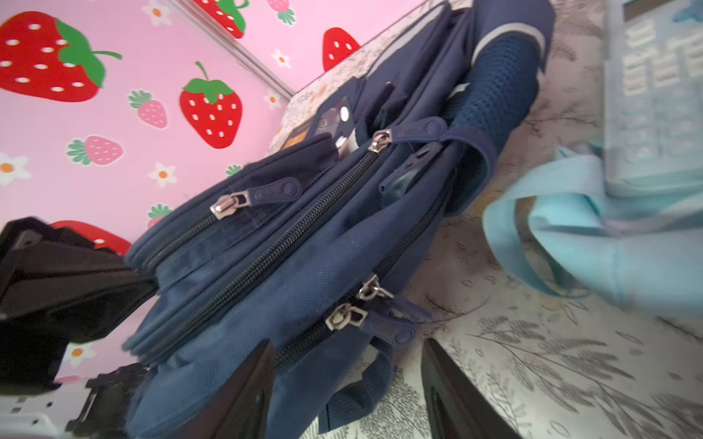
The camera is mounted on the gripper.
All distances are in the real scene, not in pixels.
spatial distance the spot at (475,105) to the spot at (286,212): 12.1 cm
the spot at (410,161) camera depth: 14.3 cm
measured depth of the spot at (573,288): 14.6 cm
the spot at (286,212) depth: 15.8 cm
